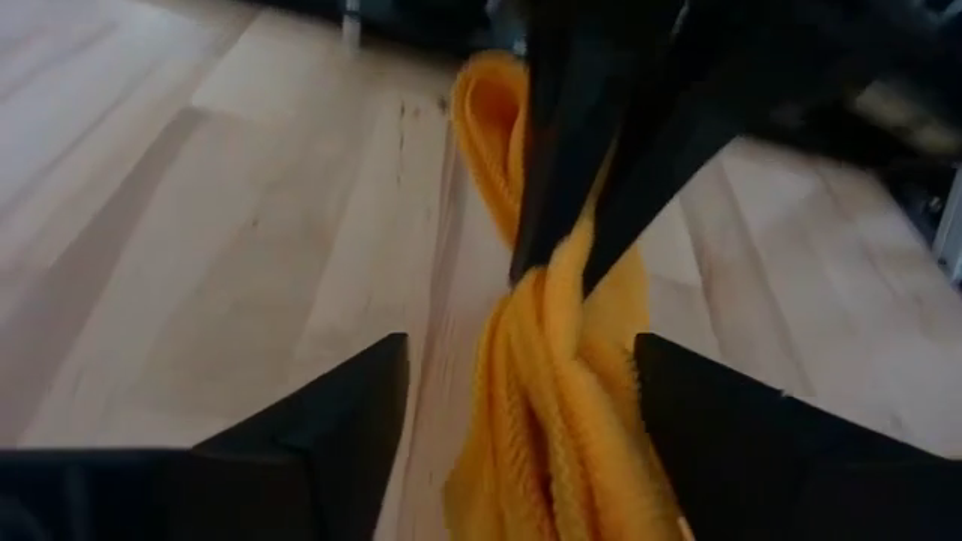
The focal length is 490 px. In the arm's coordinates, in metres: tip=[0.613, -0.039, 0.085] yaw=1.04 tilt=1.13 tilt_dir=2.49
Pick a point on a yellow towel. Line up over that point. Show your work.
Yellow towel: at (556, 478)
Spot straight below the gripper: (529, 360)
Error right in the image ~ 0.002 m
Error up in the image ~ -0.028 m
Image right, in the arm's axes = (cos(yaw), sin(yaw)) = (cos(1.04), sin(1.04)) = (0.506, 0.862)
Image up, in the arm's axes = (-sin(yaw), cos(yaw)) = (-0.862, 0.506)
Move = error right * image right + error up * image up = 0.002 * (0.506, 0.862) + (-0.028) * (-0.862, 0.506) = (0.025, -0.012) m
Goal = tip + move = (0.613, -0.039) + (0.025, -0.012) = (0.638, -0.051) m
Distance to move = sqrt(0.025**2 + (-0.012)**2) = 0.028 m
Already lined up (within 0.02 m)? 0.028 >= 0.02, so no
